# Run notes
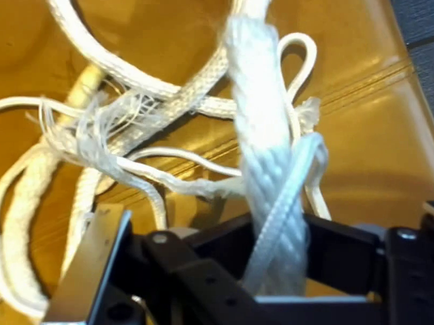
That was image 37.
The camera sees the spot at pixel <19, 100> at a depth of 267 millimeters.
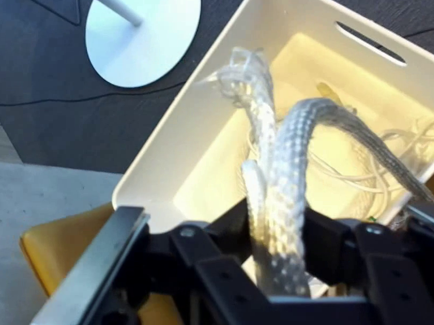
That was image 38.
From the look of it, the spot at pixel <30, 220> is 742 millimeters from the camera.
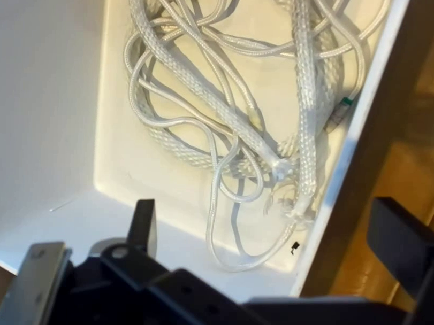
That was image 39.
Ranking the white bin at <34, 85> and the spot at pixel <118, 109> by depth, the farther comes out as the spot at pixel <118, 109>.
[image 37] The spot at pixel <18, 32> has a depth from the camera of 267 millimeters.
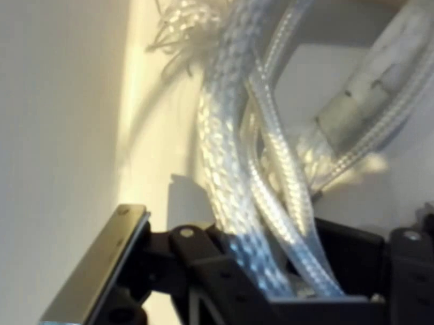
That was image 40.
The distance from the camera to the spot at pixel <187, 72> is 171 millimeters.
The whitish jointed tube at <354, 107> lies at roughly 141 millimeters from the camera.
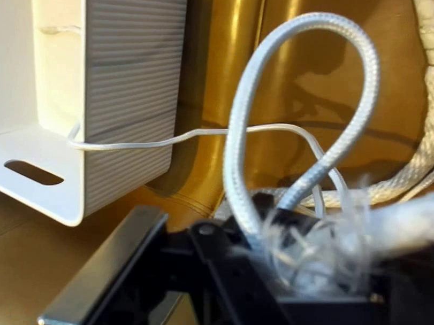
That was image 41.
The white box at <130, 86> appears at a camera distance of 391 millimeters.
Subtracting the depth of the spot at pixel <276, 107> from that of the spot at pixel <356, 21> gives -57 millimeters.
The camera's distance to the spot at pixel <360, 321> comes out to 90 millimeters.
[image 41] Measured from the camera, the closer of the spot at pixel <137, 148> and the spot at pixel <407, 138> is the spot at pixel <407, 138>.
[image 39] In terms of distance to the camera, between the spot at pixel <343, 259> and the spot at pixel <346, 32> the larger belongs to the spot at pixel <343, 259>.
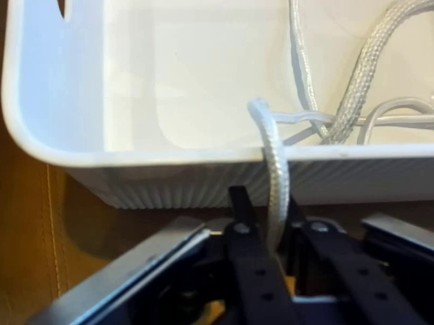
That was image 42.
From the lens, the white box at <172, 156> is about 148 millimeters away.
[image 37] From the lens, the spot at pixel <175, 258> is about 110 millimeters away.
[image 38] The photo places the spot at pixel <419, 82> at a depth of 507 millimeters.
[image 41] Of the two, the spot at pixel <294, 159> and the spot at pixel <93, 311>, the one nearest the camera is the spot at pixel <93, 311>.
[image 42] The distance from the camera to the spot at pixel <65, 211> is 251 millimeters.
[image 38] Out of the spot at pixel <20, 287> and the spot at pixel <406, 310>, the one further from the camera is the spot at pixel <20, 287>.
